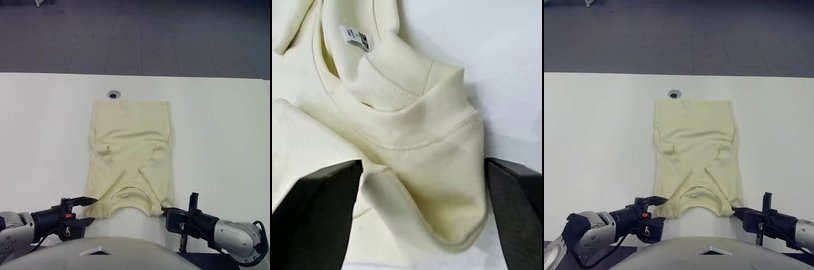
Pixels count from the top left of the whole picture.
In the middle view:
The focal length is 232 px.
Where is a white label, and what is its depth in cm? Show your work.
Position in the image: (357, 37)
Edge pixels: (342, 31), (369, 44)
Apparent size = √((369 − 342)² + (44 − 31)²) = 30 px
Actual size ≈ 1.6 cm
Distance = focal length × actual size ÷ apparent size = 232 × 1.6 ÷ 30 = 12.4 cm
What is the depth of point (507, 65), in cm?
10.2
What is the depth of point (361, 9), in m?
0.126
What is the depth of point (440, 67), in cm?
9.8
